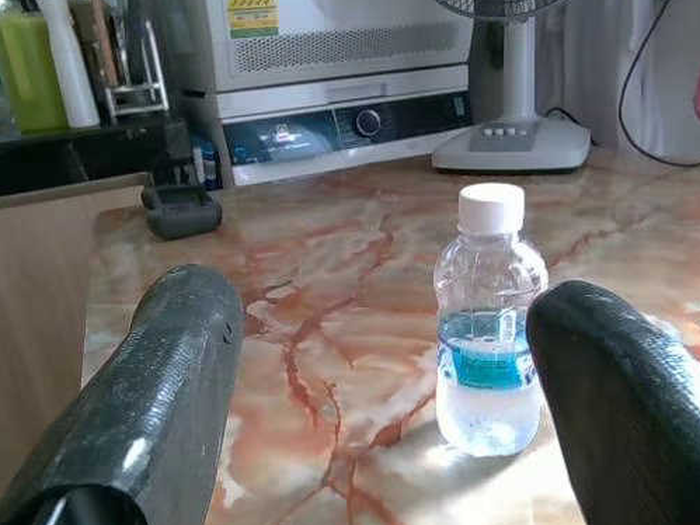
1. Does the surface at (91, 136) lie beyond 300cm of the camera?
No
2. I'd like the distance from the camera to the surface at (578, 344). I need it in cm. Reply in plain English.
The scene depth at the surface at (578, 344) is 8.5cm.
3. What is the distance between the surface at (578, 344) and the surface at (638, 237), measured point to point? I need it in cm. Reply in plain English.
The surface at (578, 344) and the surface at (638, 237) are 53.1cm apart.
4. distance from camera to the surface at (260, 291)? I need it in cm. Reply in plain English.
From the viewpoint of this photo, the surface at (260, 291) is 51.6cm away.
5. What is the distance between the surface at (104, 125) and the surface at (46, 65), measured point to point? I need it in cm. Reply in plain English.
A string stretched from the surface at (104, 125) to the surface at (46, 65) would measure 15.1cm.
6. Would you say the surface at (46, 65) sits under 70cm away from the camera?
No
7. Range to the surface at (638, 237)? I need it in cm. Reply in plain English.
As far as I can tell, the surface at (638, 237) is 55.5cm from the camera.
8. How far from the surface at (260, 291) is the surface at (91, 136)? I need it in cm. Reply in plain English.
Measured in 3D, the distance from the surface at (91, 136) to the surface at (260, 291) is 70.1cm.
